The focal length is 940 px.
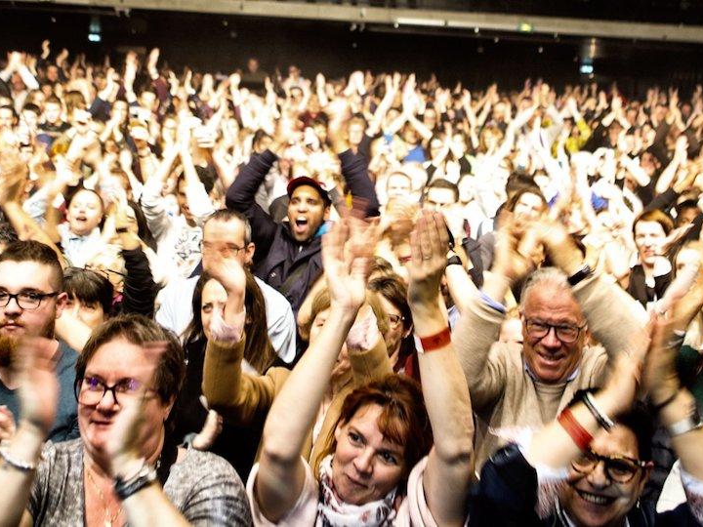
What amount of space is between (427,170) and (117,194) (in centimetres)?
337

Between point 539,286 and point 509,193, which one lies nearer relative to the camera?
point 539,286

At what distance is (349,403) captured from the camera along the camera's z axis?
71.1 inches

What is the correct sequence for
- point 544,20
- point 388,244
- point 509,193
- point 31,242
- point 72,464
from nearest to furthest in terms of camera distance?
point 72,464, point 31,242, point 388,244, point 509,193, point 544,20

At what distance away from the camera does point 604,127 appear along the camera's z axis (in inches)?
408

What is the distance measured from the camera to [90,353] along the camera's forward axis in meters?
1.64

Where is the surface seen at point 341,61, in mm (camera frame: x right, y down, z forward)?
(-149, -2889, 13490)

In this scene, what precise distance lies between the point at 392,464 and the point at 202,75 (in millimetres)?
11202

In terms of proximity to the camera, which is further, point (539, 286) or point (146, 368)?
point (539, 286)

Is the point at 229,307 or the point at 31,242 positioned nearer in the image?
the point at 229,307

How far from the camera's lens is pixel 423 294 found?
1.71 meters

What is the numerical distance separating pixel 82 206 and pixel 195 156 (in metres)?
2.80

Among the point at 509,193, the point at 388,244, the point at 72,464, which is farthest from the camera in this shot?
the point at 509,193

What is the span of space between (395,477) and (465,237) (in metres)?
3.04

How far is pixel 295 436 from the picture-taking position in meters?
1.58

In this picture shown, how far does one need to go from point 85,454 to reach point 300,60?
39.7 ft

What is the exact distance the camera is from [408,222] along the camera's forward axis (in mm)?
2088

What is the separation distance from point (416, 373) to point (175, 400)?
3.31 ft

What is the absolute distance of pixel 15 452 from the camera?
135cm

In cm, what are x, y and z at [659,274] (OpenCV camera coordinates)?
(133, 5, 416)

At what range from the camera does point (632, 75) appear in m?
13.5

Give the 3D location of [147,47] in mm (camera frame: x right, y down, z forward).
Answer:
(-2768, -2943, 12661)

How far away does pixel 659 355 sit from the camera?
159 cm
